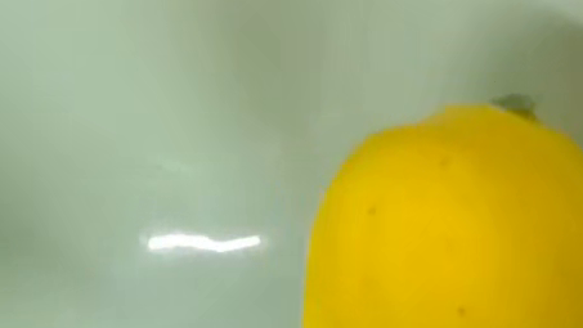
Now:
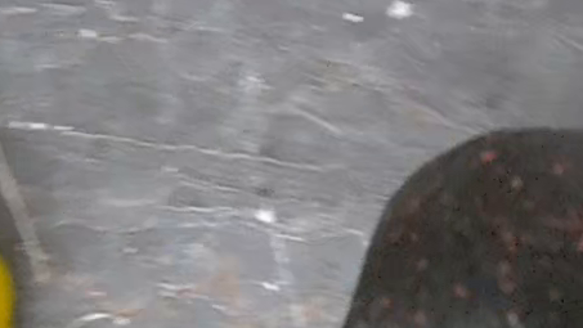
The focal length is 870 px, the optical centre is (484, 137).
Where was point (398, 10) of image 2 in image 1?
out of view
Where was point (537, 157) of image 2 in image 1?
moved
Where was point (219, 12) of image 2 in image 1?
out of view
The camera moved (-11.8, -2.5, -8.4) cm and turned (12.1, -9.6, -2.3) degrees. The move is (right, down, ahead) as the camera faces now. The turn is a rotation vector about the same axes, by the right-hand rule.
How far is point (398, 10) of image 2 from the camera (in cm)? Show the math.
Same point in image 1: out of view, so can't triangulate
Depth ≈ 29.4 cm
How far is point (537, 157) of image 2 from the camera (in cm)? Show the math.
Same point in image 1: it moved, so can't triangulate
Depth ≈ 8.6 cm
